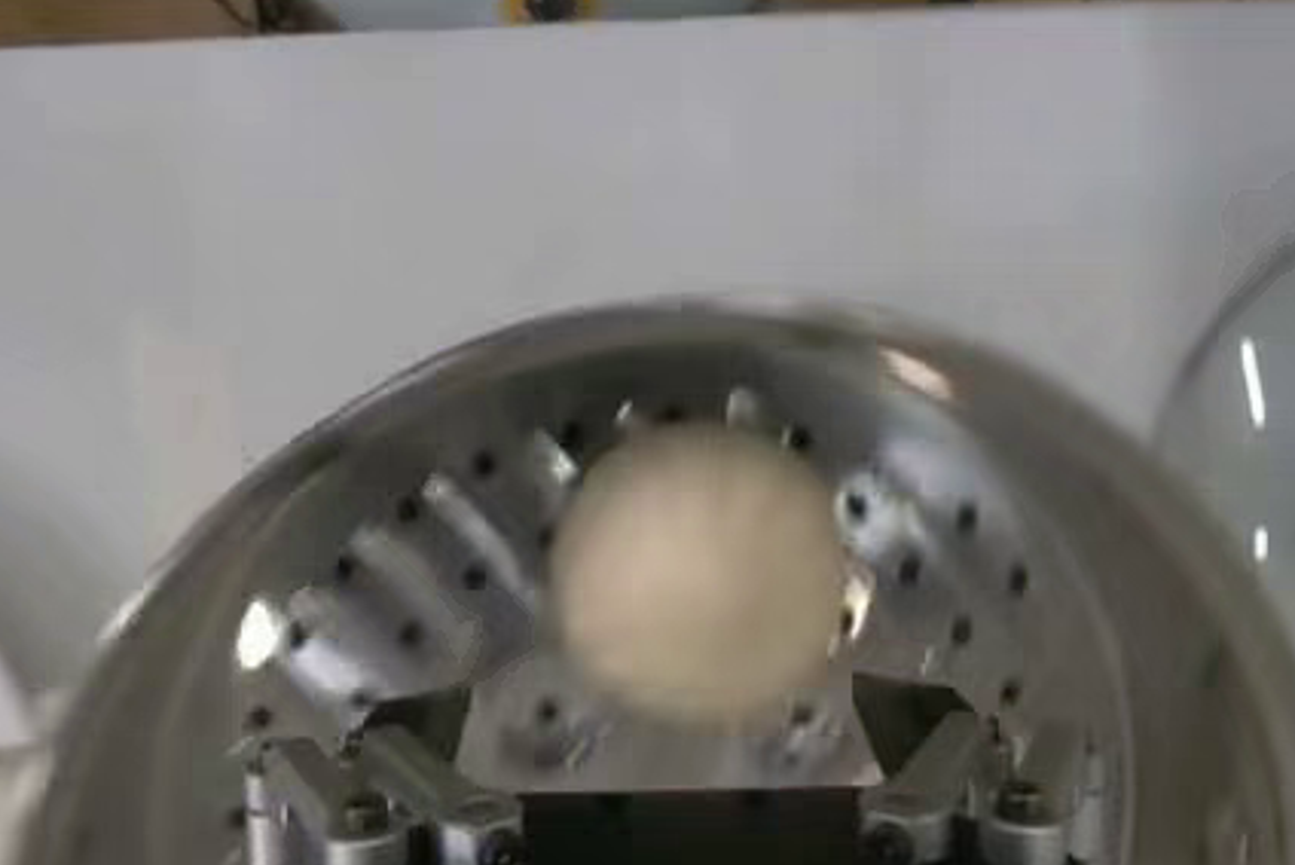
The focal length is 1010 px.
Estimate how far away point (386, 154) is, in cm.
39.8
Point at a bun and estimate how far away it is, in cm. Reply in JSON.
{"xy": [697, 576], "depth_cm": 23.6}
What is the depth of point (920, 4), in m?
1.128
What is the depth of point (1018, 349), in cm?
44.2
